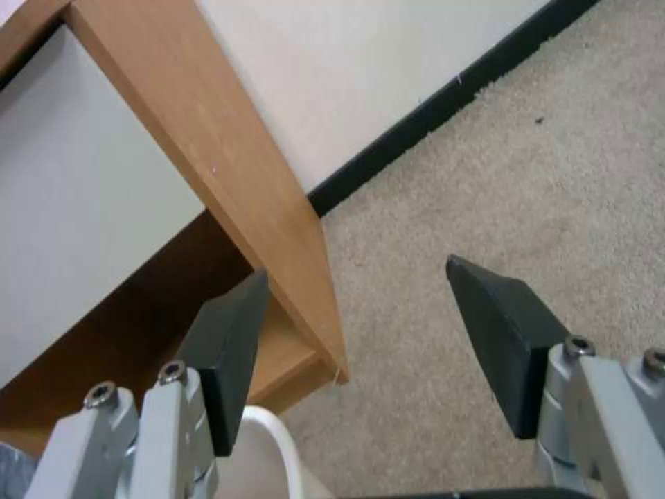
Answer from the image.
Query: What's the camera's distance to the spot at (474, 164) (metres)? Reply in plain English.
Result: The depth is 0.605 m.
Query: Give the depth of the spot at (158, 71) relative to the camera. Use metres. Reply in plain English.
Result: 0.334 m or so.
Query: For the spot at (37, 415) and the spot at (329, 265), whose distance to the camera is larger? Reply in plain English.
Result: The spot at (329, 265).
Query: How long would a straight line from the spot at (662, 186) to the spot at (474, 164) be (metres)? Reply in plain English.
Result: Around 0.252 m.
Query: camera to the spot at (296, 204) distance pls
Use metres. Reply in plain English.
Result: 0.614 m.
Query: From the camera's point of view, is the spot at (662, 186) or the spot at (339, 275) farther away? Reply in plain English.
Result: That's the spot at (339, 275).
